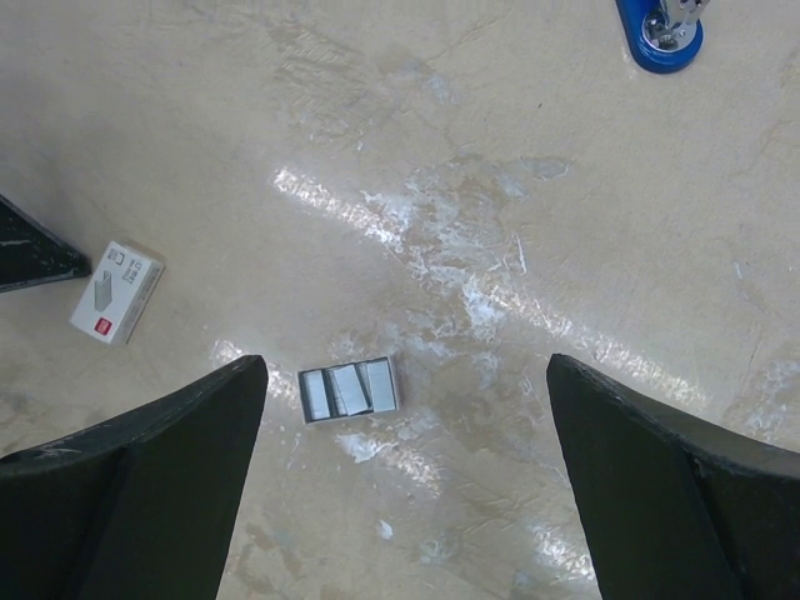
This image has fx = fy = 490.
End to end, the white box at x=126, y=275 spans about 2.2 in.
